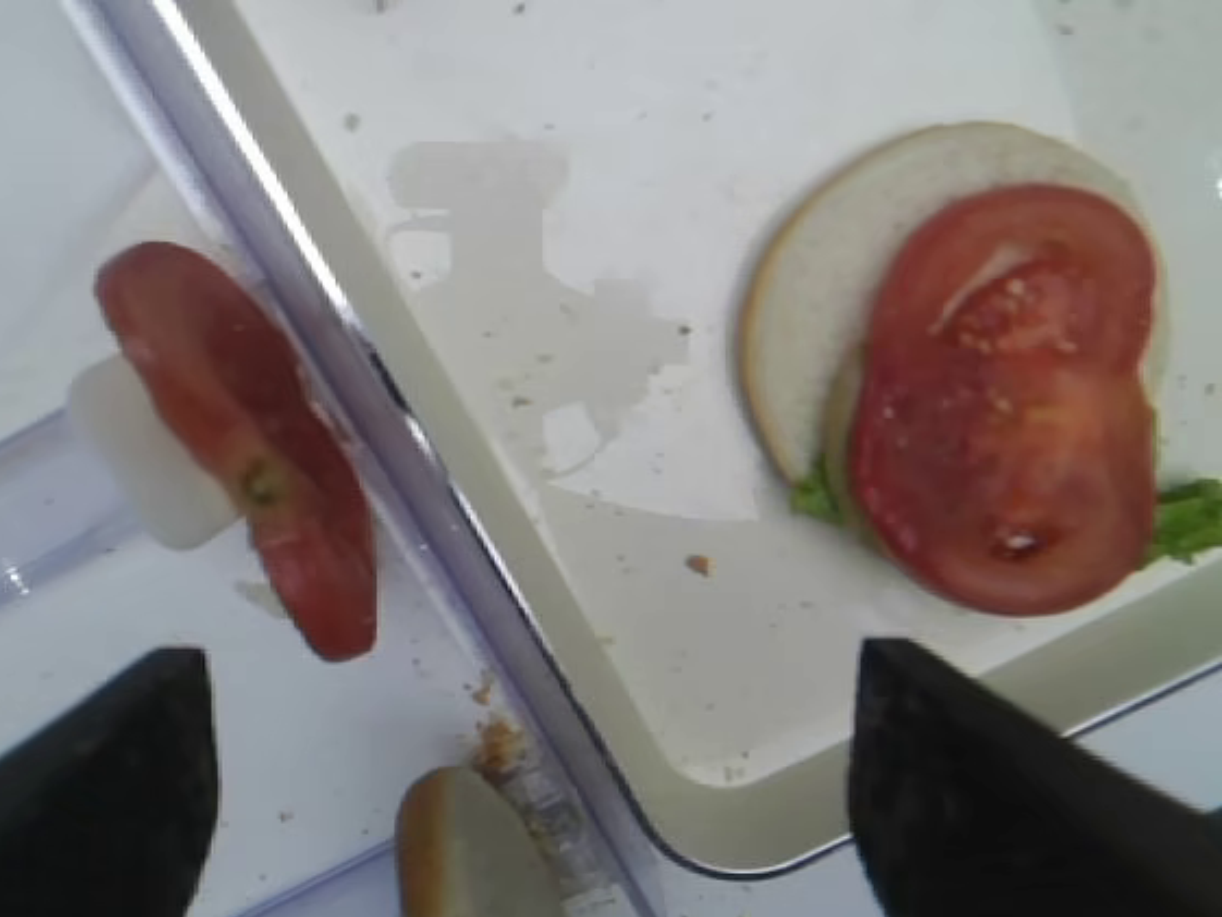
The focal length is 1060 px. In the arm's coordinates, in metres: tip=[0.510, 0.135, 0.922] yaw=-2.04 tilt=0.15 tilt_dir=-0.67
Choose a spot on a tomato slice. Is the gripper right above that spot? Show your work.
Tomato slice: pixel (216, 364)
Where the gripper would land: (509, 455)
Offset right in the image ≈ -0.055 m
Offset up in the image ≈ 0.031 m
Image right, in the arm's axes = (cos(yaw), sin(yaw)) = (cos(-2.04), sin(-2.04)) = (-0.452, -0.892)
Image up, in the arm's axes = (-sin(yaw), cos(yaw)) = (0.892, -0.452)
Move = offset right × image right + offset up × image up = -0.055 × (-0.452, -0.892) + 0.031 × (0.892, -0.452) = (0.053, 0.035) m
Target = tip + move = (0.510, 0.135) + (0.053, 0.035) = (0.563, 0.170) m
Distance to move = √(0.053² + 0.035²) = 0.064 m
Lined up (within 0.02 m)? 0.064 ≥ 0.02, so no
